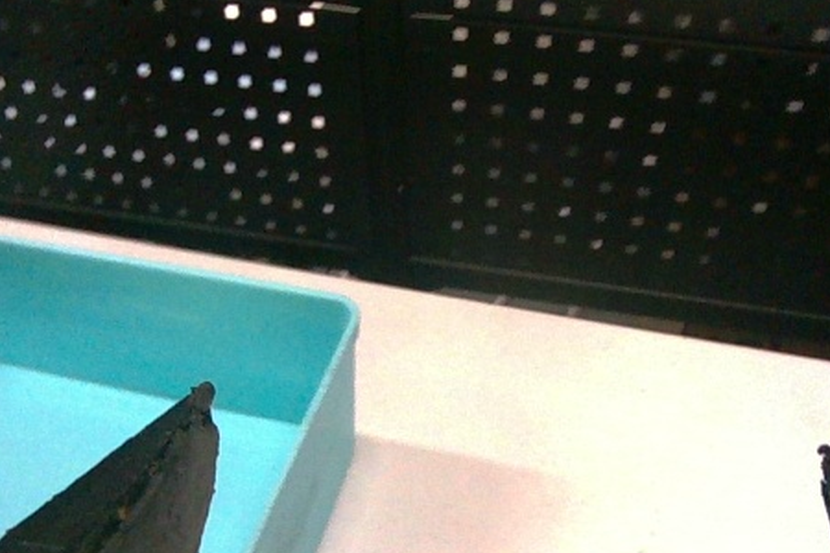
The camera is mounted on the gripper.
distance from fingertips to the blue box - 442 millimeters.
